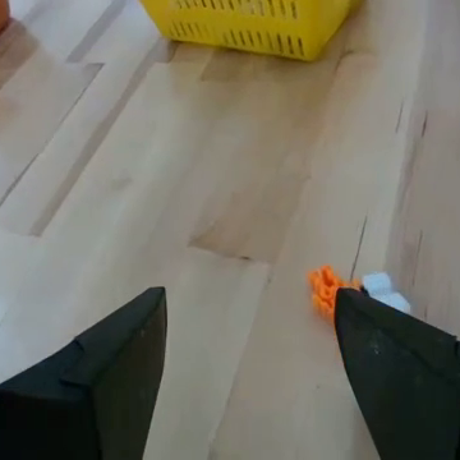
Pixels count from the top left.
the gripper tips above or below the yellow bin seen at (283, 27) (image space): Below.
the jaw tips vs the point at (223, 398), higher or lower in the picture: Higher.
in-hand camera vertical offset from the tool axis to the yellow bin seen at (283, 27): Up: 87 mm.
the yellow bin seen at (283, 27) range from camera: 241 mm.
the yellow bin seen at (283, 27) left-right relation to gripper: Right.
